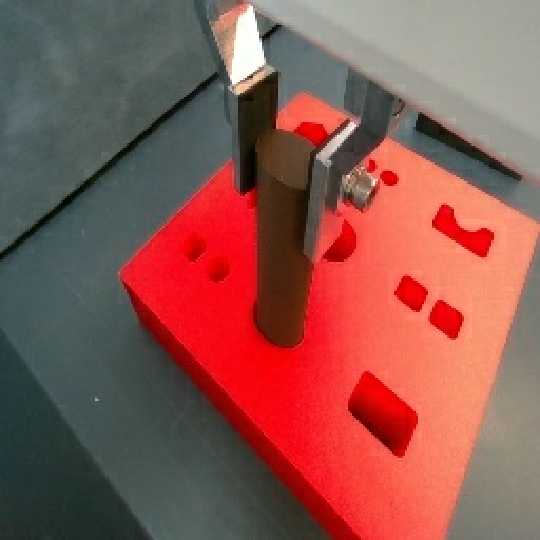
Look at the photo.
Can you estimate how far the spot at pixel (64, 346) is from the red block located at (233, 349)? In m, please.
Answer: It comes to 0.153m.
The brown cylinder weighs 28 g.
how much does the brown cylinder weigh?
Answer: The brown cylinder weighs 28 g.
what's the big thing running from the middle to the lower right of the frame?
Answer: Red block with shaped cut-outs
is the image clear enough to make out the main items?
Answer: Yes, it's a bit soft and low-res, but the main items are easy to make out.
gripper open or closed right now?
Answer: Closed around an object
